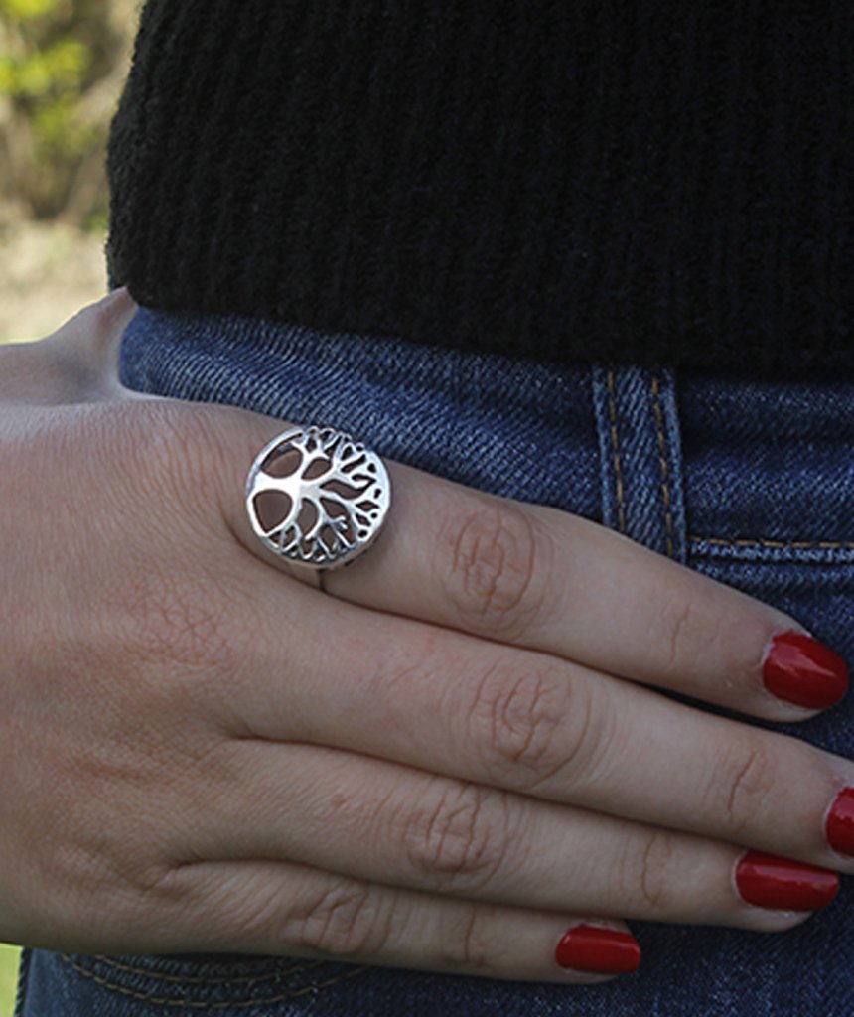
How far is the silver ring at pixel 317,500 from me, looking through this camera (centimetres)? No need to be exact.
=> 25 centimetres
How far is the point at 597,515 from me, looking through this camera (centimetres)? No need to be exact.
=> 26 centimetres
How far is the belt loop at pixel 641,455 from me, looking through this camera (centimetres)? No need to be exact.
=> 25 centimetres
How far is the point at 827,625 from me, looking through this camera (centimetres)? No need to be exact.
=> 26 centimetres
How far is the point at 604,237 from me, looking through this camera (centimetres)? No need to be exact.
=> 25 centimetres
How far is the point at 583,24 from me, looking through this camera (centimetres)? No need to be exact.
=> 25 centimetres
